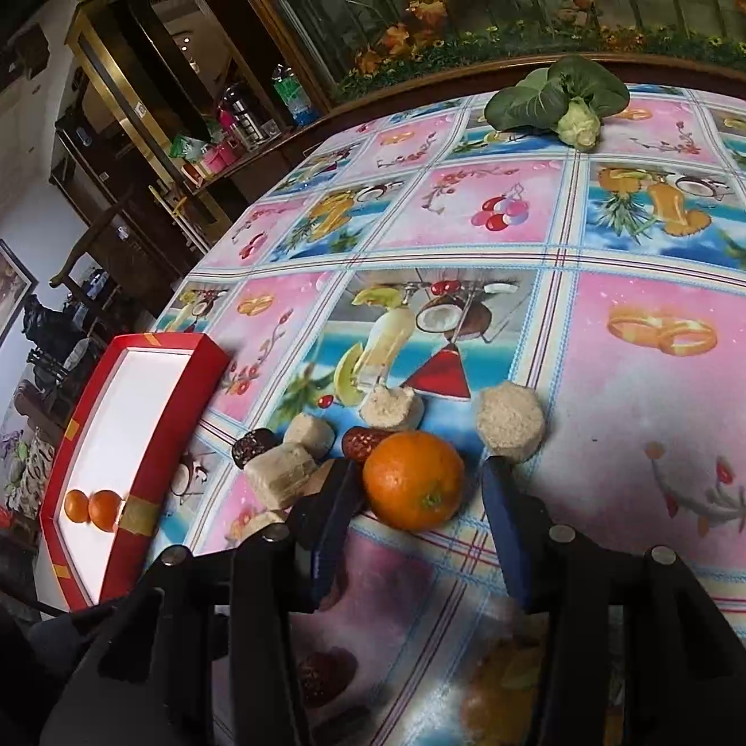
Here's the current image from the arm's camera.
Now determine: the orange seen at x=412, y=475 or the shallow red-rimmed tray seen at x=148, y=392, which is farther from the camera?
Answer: The shallow red-rimmed tray.
